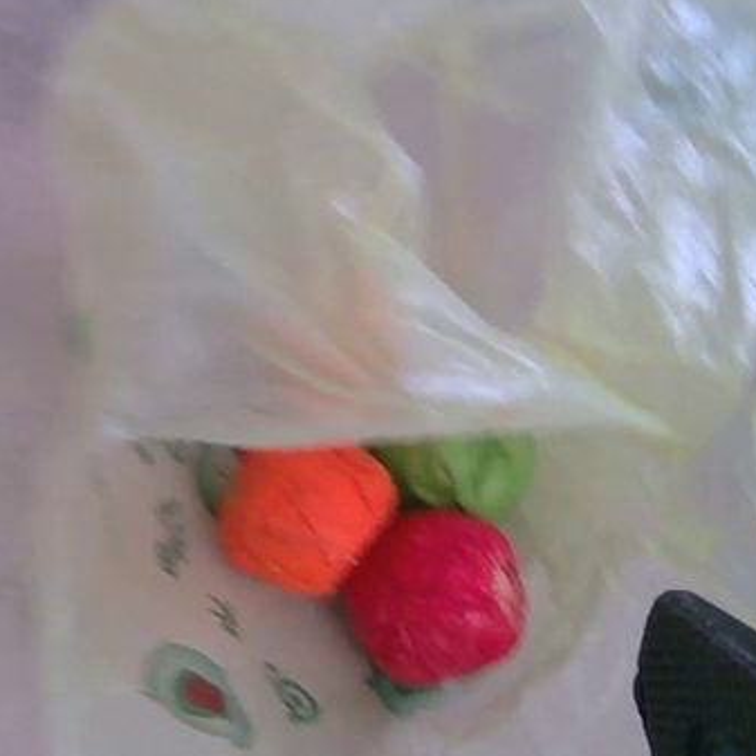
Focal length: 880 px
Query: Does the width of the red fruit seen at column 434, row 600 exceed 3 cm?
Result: Yes
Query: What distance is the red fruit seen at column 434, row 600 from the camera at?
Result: The red fruit seen at column 434, row 600 sits 0.302 m from the camera.
